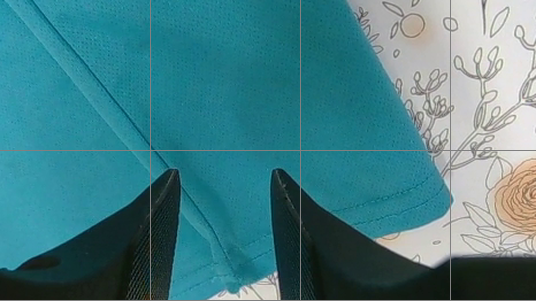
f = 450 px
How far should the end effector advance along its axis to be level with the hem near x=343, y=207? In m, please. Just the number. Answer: 0.018
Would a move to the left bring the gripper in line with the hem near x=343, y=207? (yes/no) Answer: no
